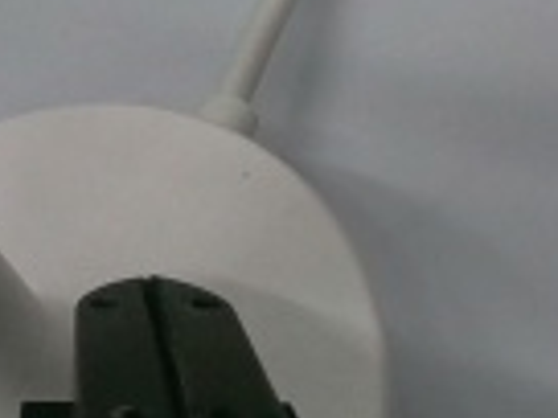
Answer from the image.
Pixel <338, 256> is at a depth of 0.122 m.
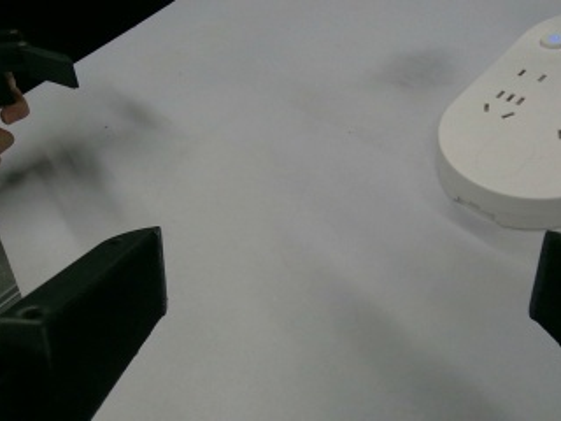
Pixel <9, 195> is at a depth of 0.386 m.
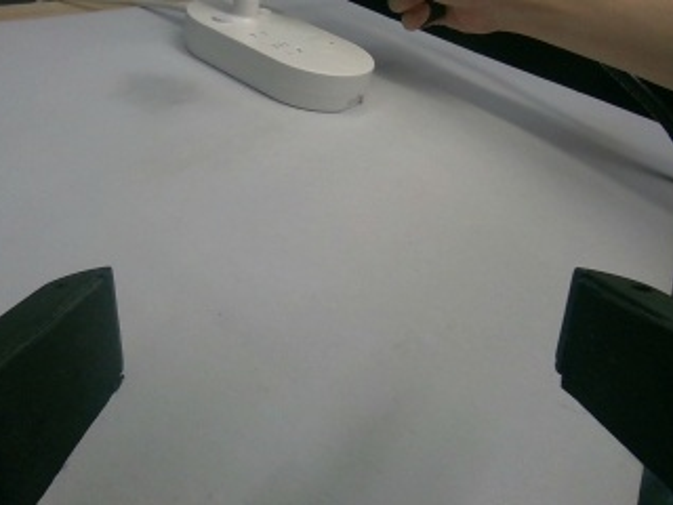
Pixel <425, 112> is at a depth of 0.391 m.
